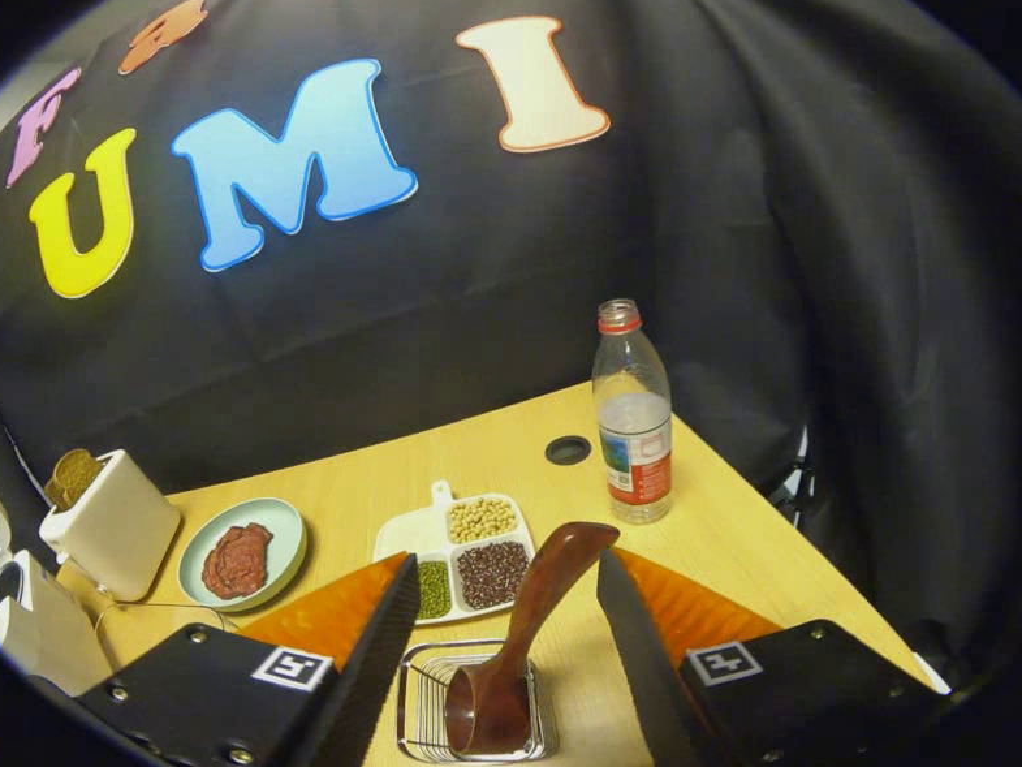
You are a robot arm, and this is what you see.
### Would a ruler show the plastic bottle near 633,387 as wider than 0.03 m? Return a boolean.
true

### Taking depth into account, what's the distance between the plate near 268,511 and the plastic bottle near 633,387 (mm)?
I'd say 470 mm.

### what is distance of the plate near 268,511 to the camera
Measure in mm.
454 mm or so.

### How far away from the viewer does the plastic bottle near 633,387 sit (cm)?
It's about 28.3 cm away.

